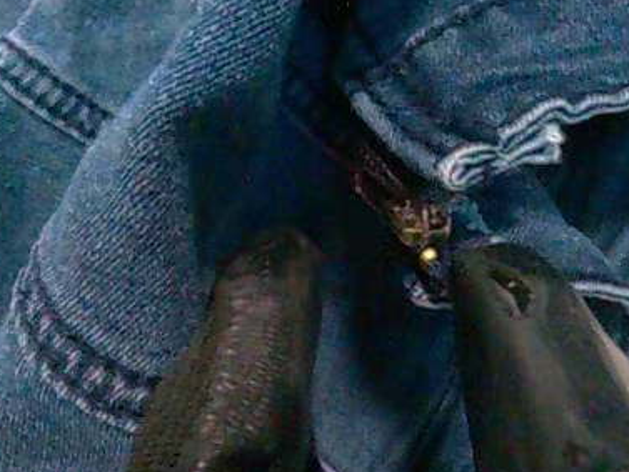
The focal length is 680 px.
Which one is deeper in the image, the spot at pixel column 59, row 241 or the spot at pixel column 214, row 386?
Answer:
The spot at pixel column 59, row 241
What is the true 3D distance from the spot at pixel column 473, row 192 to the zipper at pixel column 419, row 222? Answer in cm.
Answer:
1.0 cm
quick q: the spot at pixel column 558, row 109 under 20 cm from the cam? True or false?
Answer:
True
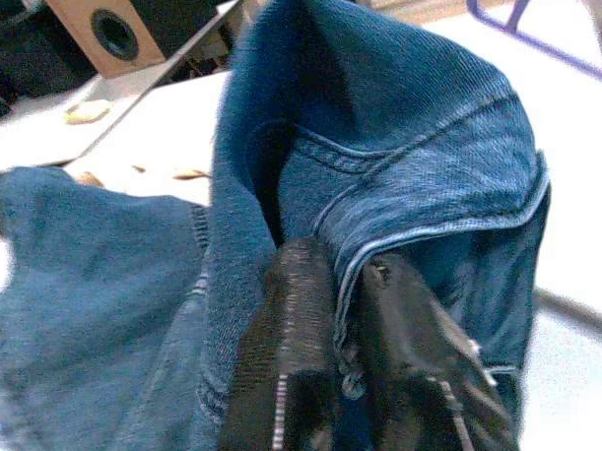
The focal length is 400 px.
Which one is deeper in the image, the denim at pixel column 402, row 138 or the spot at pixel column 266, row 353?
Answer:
The denim at pixel column 402, row 138
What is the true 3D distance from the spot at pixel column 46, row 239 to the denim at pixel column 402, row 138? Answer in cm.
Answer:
19.5 cm
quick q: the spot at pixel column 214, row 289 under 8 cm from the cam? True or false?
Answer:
False
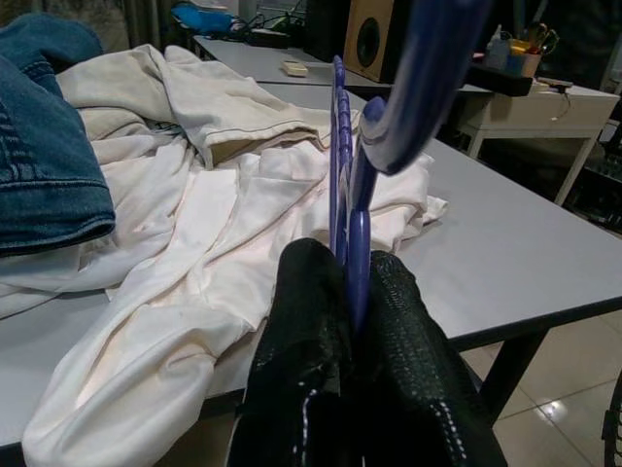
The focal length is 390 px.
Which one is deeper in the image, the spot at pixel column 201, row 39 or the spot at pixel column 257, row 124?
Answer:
The spot at pixel column 201, row 39
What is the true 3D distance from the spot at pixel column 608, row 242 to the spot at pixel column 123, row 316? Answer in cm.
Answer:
42.0 cm
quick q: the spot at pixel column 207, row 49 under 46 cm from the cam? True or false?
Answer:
False
